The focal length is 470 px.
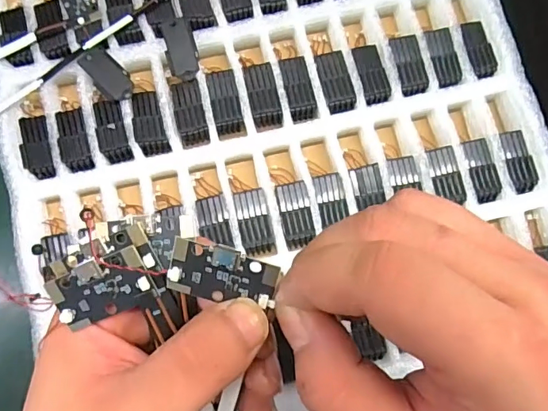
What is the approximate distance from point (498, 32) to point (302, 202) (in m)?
0.172

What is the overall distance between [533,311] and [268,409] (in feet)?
0.312

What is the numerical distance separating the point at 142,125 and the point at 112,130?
19mm

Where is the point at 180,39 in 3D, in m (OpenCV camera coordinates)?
(-0.062, -0.109, 0.307)

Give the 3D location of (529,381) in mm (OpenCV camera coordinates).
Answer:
(59, 41, 115)

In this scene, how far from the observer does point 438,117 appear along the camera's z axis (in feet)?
1.052

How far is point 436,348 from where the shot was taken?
12.0cm

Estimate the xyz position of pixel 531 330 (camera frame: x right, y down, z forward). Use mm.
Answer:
(62, 30, 120)

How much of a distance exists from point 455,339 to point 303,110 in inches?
8.57

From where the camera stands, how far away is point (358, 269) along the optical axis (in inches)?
4.97

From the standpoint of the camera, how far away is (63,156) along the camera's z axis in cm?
29.4

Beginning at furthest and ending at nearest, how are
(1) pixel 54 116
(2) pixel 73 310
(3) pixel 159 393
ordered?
(1) pixel 54 116 > (2) pixel 73 310 > (3) pixel 159 393

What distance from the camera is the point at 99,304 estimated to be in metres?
0.162

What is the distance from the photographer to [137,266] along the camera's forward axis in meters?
0.158

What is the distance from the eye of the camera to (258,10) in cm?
32.2

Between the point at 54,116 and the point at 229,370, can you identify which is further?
the point at 54,116

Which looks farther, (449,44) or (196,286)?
(449,44)

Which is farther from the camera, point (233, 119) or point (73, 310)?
point (233, 119)

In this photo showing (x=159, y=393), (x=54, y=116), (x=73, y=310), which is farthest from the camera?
(x=54, y=116)

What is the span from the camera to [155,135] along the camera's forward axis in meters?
0.303

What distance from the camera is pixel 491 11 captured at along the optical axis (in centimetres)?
32.7

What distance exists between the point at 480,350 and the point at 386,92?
23.2 cm
